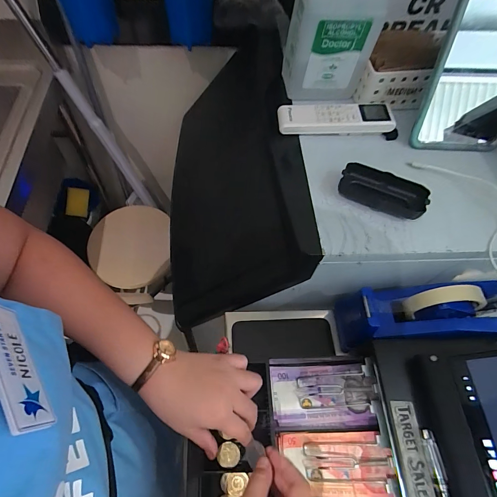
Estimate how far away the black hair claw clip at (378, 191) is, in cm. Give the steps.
Endpoints: (340, 177), (427, 207)
True size ≈ 12.5 cm
Size in pixels = √((427 - 340)² + (207 - 177)²) = 92 px
Focal length ≈ 310 px
Depth = focal length · true size / size in pixels = 310 · 12.5 / 92 = 42.1 cm
